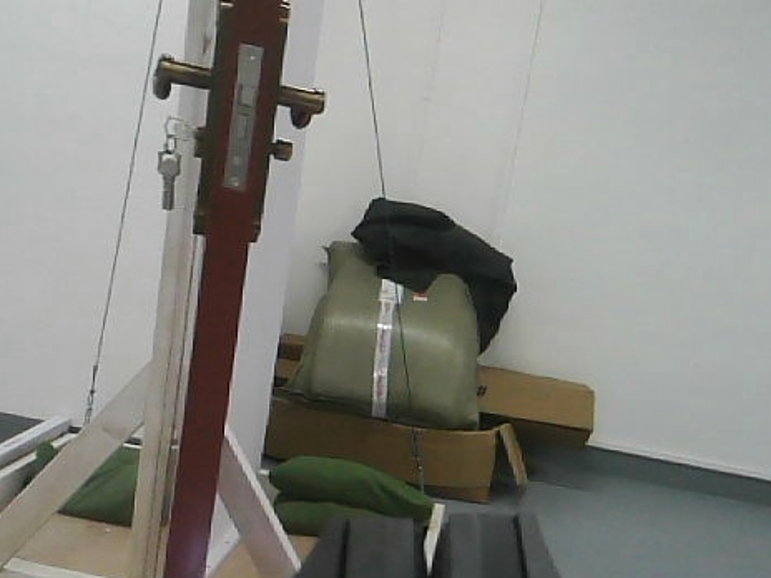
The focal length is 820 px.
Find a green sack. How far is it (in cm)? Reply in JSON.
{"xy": [334, 480], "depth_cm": 225.7}
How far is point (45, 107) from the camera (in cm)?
272.7
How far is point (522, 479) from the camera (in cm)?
277.0
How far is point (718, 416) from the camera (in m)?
3.168
